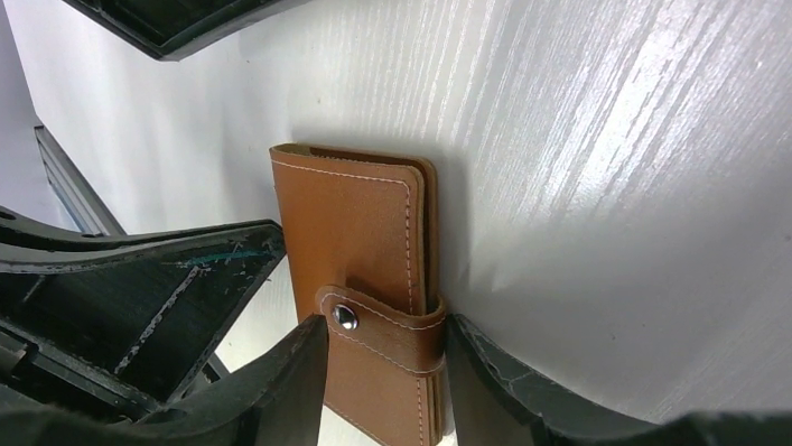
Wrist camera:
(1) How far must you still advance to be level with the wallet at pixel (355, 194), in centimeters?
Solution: 2.8cm
